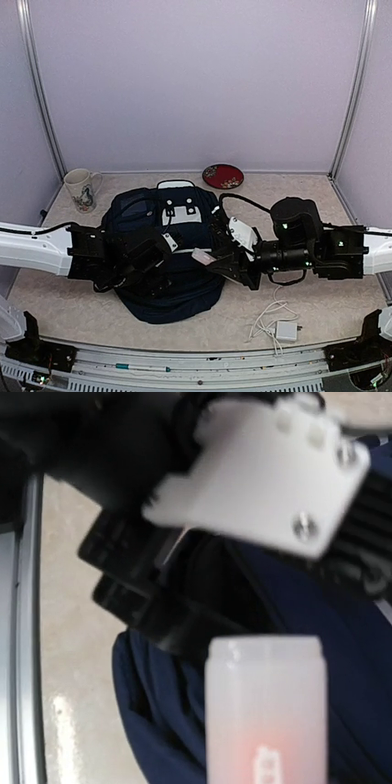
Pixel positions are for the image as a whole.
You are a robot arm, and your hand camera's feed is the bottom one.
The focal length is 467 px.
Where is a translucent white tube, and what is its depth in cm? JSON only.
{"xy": [266, 700], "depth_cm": 8.6}
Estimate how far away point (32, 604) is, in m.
0.354
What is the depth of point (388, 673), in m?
0.223
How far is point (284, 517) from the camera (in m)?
0.134
